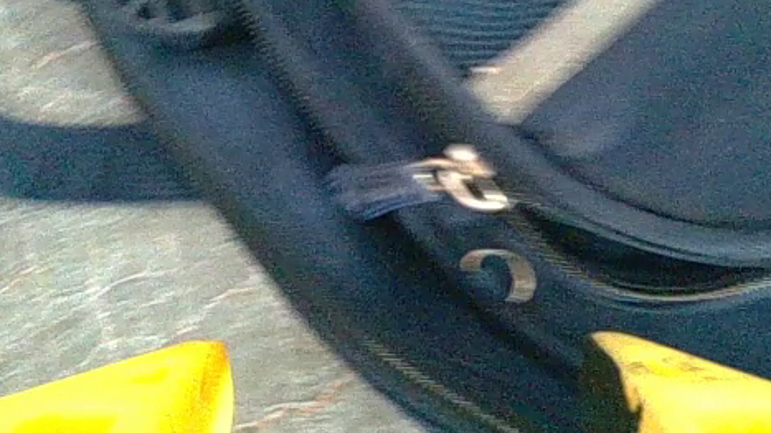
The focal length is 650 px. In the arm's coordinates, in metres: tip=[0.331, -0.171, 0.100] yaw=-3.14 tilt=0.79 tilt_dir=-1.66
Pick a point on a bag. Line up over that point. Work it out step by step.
Bag: at (527, 33)
Going straight down, the gripper lands at: (386, 367)
Gap right in the picture ~ 0.025 m
Gap up in the picture ~ 0.059 m
Picture right, in the arm's axes = (cos(yaw), sin(yaw)) = (cos(-3.14), sin(-3.14)) = (-1.000, -0.002)
Picture up, in the arm's axes = (-sin(yaw), cos(yaw)) = (0.002, -1.000)
Move = gap right * picture right + gap up * picture up = 0.025 * (-1.000, -0.002) + 0.059 * (0.002, -1.000) = (-0.025, -0.059) m
Goal = tip + move = (0.331, -0.171) + (-0.025, -0.059) = (0.306, -0.230) m
Length of the move = sqrt((-0.025)**2 + (-0.059)**2) = 0.064 m
Lined up already (within 0.02 m)? 0.064 >= 0.02, so no
